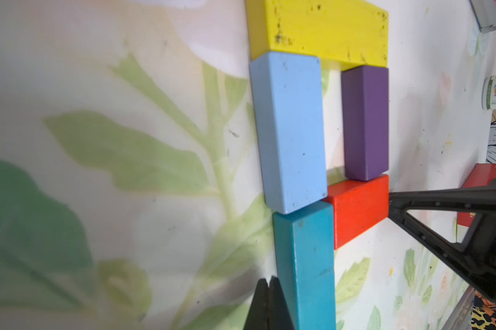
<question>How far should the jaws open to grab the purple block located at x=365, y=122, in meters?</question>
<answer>0.030 meters</answer>
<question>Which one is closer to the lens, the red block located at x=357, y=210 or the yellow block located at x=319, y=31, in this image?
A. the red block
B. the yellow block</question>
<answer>B</answer>
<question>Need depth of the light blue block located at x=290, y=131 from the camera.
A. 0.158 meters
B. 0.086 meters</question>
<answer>B</answer>
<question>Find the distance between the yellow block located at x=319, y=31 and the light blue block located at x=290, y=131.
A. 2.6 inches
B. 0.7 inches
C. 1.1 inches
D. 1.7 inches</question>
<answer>D</answer>
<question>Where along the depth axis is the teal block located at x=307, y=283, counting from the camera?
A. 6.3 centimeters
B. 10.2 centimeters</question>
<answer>B</answer>
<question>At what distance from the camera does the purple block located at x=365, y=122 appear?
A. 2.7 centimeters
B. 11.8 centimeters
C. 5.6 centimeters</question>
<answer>B</answer>
